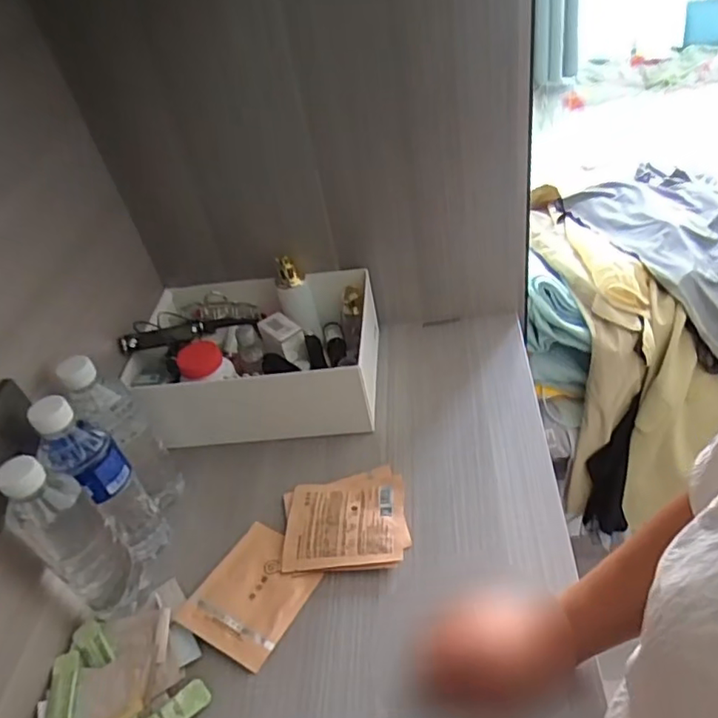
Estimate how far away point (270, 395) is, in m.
0.72
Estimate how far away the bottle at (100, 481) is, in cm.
58.4
